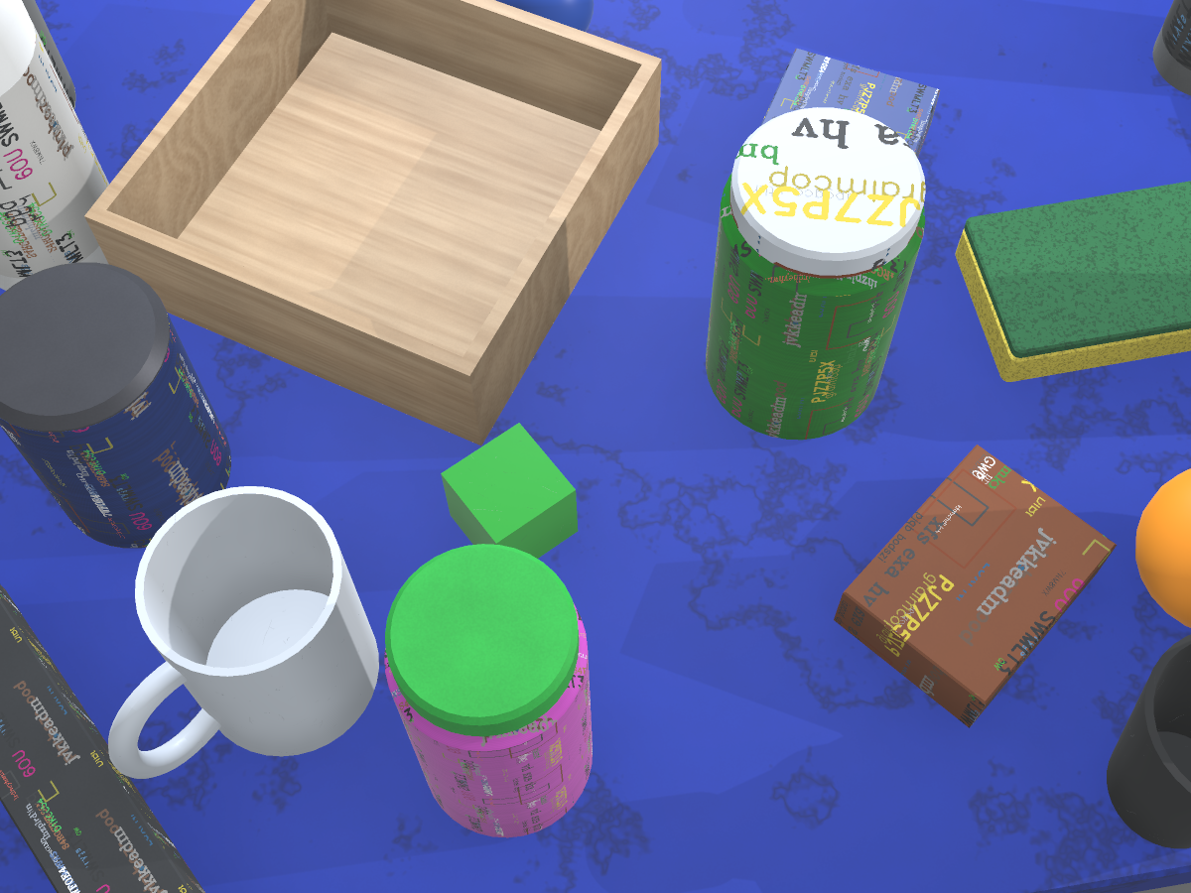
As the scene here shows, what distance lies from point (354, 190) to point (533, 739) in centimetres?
34.0

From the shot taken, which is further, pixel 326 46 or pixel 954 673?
pixel 326 46

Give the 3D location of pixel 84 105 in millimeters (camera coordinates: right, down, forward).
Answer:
(-256, -171, 747)

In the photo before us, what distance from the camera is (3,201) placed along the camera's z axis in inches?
24.88

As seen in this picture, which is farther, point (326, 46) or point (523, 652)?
point (326, 46)

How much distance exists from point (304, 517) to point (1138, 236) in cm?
38.9

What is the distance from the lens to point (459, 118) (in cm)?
73.6

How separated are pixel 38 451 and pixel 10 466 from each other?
107 mm

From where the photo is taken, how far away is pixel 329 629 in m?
0.521

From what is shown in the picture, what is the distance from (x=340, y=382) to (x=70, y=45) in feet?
0.845

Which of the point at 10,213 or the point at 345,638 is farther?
the point at 10,213

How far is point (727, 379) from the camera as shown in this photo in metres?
0.632

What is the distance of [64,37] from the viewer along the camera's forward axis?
76.9 centimetres

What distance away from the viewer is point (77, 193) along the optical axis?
65.7 cm

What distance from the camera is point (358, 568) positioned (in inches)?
24.63

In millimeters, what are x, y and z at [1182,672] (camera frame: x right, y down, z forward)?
(212, 82, 540)

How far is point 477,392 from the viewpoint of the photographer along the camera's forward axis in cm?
61.8
